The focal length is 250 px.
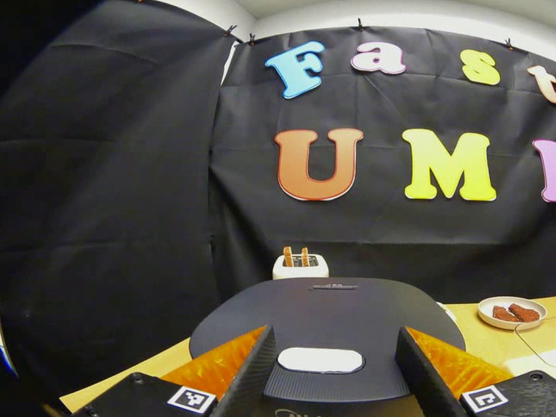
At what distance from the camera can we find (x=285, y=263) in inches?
22.40

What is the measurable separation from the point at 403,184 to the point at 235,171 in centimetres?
61.7

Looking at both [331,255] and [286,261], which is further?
[331,255]

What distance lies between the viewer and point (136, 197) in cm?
73.3

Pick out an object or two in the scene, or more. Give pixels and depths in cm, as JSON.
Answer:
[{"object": "wooden table", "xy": [547, 326], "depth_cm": 24.0}, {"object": "white toaster", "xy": [300, 266], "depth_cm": 55.4}, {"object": "plate", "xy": [511, 312], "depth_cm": 37.3}, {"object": "white button", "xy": [320, 359], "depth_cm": 12.6}]

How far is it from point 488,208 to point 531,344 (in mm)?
592

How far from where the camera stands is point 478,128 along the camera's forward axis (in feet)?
2.223

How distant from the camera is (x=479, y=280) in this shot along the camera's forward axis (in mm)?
626

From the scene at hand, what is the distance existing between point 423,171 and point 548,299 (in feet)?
2.254

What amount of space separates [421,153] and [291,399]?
89.9 centimetres

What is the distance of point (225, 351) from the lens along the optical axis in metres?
0.115

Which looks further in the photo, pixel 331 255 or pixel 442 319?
pixel 331 255

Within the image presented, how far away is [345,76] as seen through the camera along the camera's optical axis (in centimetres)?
86.8

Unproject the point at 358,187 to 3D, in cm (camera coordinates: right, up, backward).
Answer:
(27.1, 8.6, -81.9)

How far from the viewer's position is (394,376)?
9.7 centimetres

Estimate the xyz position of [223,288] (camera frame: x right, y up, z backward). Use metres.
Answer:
(-0.232, -0.346, -0.934)

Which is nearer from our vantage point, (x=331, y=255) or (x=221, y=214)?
(x=331, y=255)

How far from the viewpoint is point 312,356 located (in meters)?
0.130
